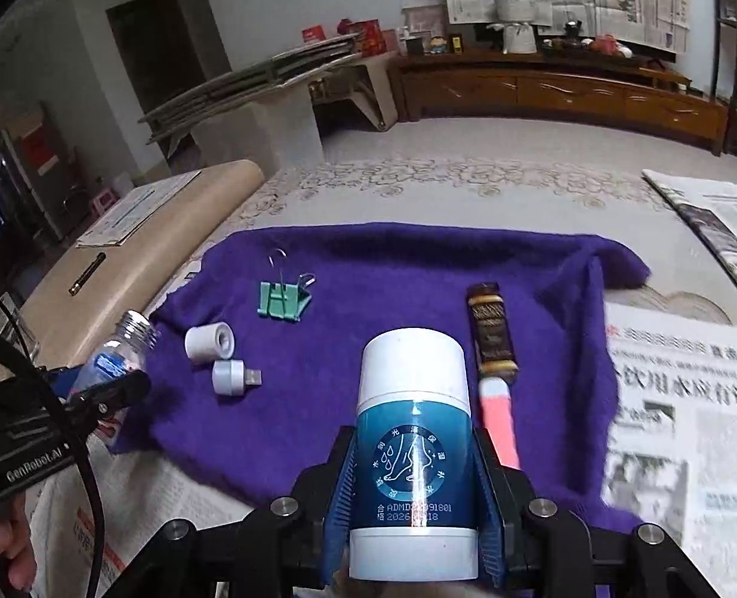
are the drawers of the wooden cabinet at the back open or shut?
shut
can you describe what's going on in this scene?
a gripper is holding a blue and white container above a table with a purple cloth spread over it. green binder clips, small white items and a dark, gold-lettered item lie on the cloth, with newspapers around it. a second gripper on the left holds a clear bottle, and there's a wooden cabinet in the background.
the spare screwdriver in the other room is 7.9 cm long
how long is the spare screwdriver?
7.9 cm
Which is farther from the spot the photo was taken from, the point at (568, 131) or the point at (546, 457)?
The point at (568, 131)
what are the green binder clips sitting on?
the purple cloth
